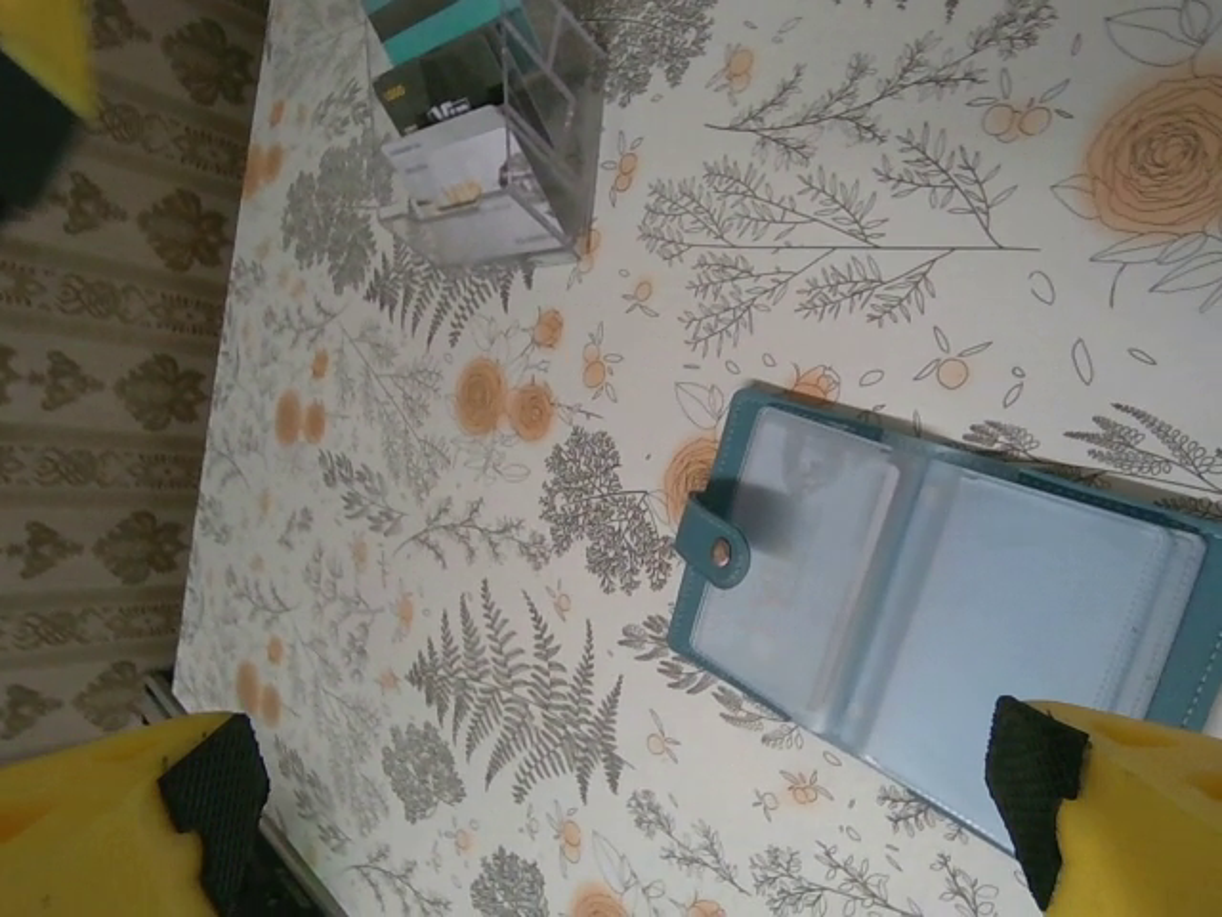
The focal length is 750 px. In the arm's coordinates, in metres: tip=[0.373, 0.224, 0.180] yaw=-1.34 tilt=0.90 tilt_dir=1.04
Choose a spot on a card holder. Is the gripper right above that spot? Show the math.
Card holder: pixel (955, 633)
Where the gripper would land: (996, 631)
Gap right in the picture ≈ -0.012 m
Gap up in the picture ≈ -0.001 m
Picture right, in the arm's axes = (cos(yaw), sin(yaw)) = (cos(-1.34), sin(-1.34)) = (0.229, -0.973)
Picture up, in the arm's axes = (-sin(yaw), cos(yaw)) = (0.973, 0.229)
Move = gap right × picture right + gap up × picture up = -0.012 × (0.229, -0.973) + (-0.001) × (0.973, 0.229) = (-0.004, 0.011) m
Goal = tip + move = (0.373, 0.224) + (-0.004, 0.011) = (0.369, 0.235) m
Length of the move = √((-0.004)² + 0.011²) = 0.012 m
Lined up (within 0.02 m)? 0.012 < 0.02, so yes
